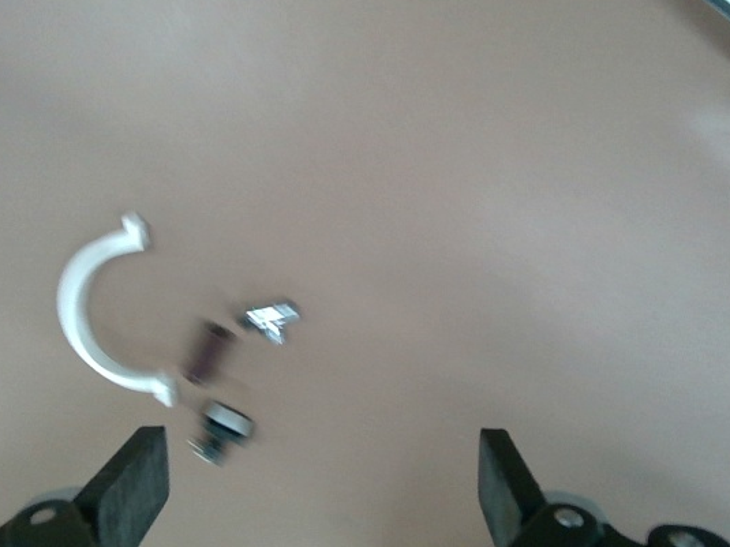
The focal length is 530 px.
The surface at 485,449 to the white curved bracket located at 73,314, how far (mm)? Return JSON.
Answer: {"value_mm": 521}
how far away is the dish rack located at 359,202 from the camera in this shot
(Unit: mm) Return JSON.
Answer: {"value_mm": null}
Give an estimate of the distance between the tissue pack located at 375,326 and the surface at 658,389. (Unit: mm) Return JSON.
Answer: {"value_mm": null}
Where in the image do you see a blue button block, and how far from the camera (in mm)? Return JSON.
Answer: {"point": null, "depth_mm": null}
